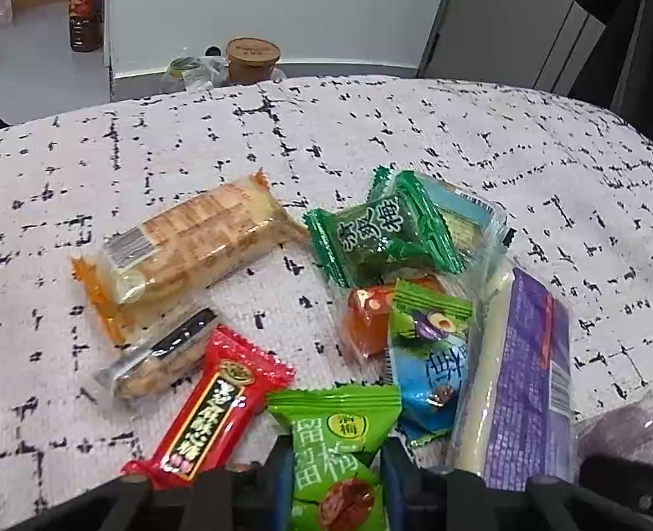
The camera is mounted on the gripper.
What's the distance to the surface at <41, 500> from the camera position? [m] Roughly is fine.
0.13

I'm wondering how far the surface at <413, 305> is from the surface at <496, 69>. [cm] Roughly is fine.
118

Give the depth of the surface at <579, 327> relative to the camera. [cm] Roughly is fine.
22

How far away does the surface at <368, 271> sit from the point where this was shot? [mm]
203

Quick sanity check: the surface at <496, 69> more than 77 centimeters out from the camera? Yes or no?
Yes

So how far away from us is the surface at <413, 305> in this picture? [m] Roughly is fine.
0.18

